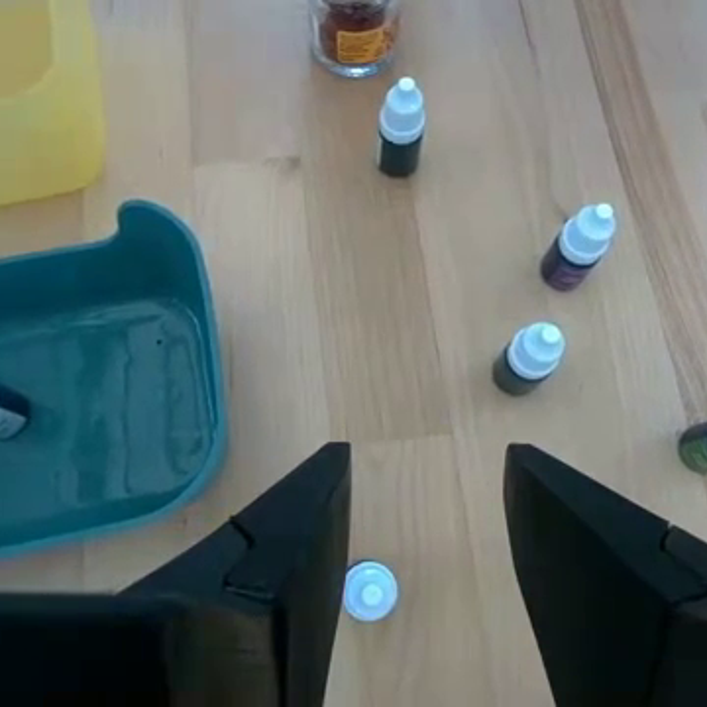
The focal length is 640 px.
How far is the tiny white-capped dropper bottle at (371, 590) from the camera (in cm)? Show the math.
Real size: about 1.9 cm
Edge pixels: (371, 560), (371, 621)
Apparent size = 621 - 560 = 61 px
Depth = focal length * real size / apparent size = 640 * 1.9 / 61 = 19.9 cm
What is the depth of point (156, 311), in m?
0.255
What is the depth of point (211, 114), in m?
0.285
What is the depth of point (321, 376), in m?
0.252
